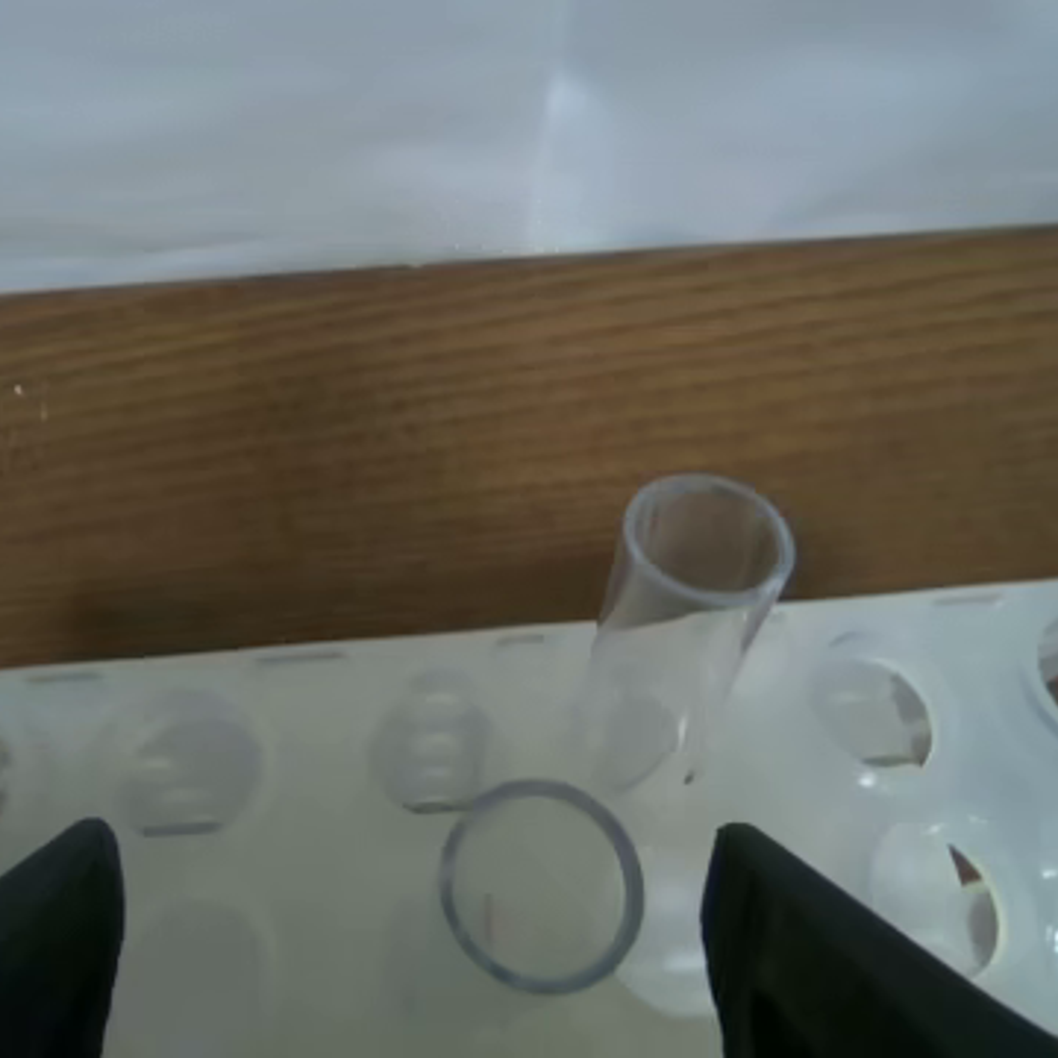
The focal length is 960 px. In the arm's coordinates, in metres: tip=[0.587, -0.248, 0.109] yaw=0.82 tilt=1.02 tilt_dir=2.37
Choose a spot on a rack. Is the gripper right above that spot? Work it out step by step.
Rack: at (312, 856)
Spot straight below the gripper: (408, 913)
Gap right in the image: about -0.013 m
Gap up in the image: about 0.006 m
Image right, in the arm's axes = (cos(yaw), sin(yaw)) = (cos(0.82), sin(0.82)) = (0.682, 0.731)
Image up, in the arm's axes = (-sin(yaw), cos(yaw)) = (-0.731, 0.682)
Move = gap right * image right + gap up * image up = -0.013 * (0.682, 0.731) + 0.006 * (-0.731, 0.682) = (-0.013, -0.005) m
Goal = tip + move = (0.587, -0.248) + (-0.013, -0.005) = (0.574, -0.253) m
Distance to move = sqrt((-0.013)^2 + (-0.005)^2) = 0.014 m
Lined up (within 0.02 m)? 0.014 < 0.02, so yes
